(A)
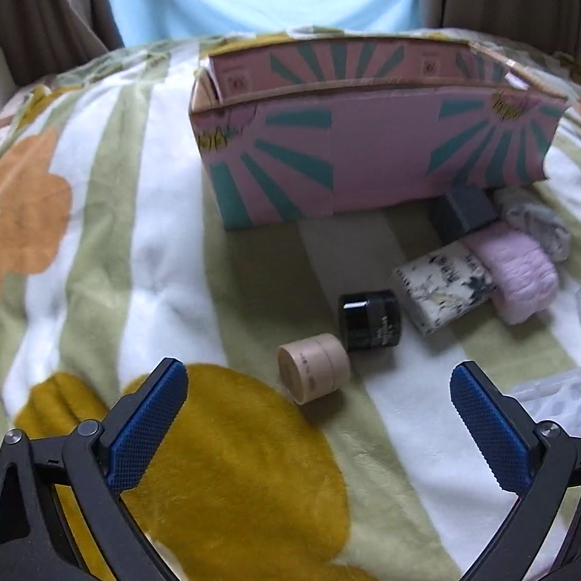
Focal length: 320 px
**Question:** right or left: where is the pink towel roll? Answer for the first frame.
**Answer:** right

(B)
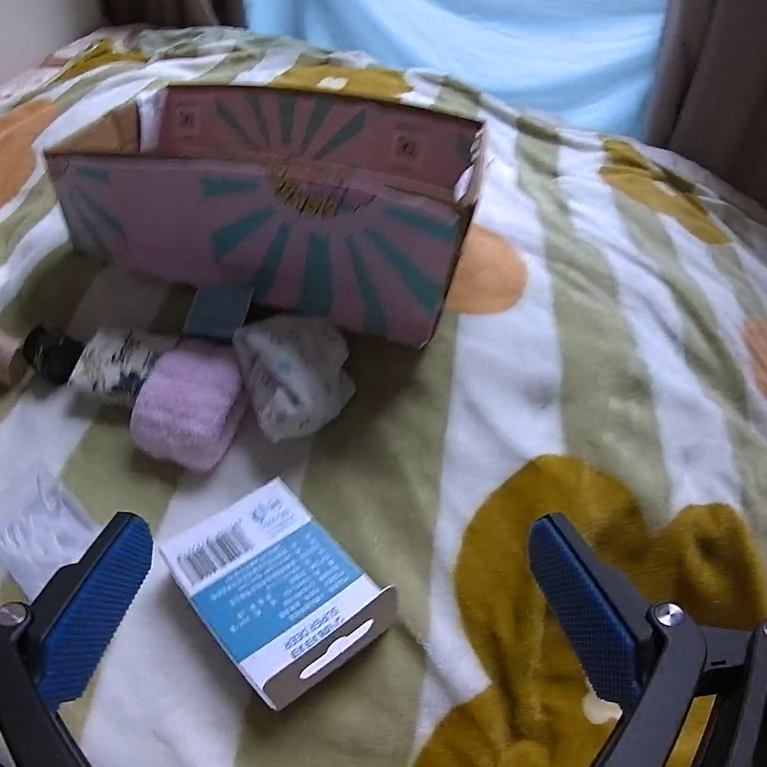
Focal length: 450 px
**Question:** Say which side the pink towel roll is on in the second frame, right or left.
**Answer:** left

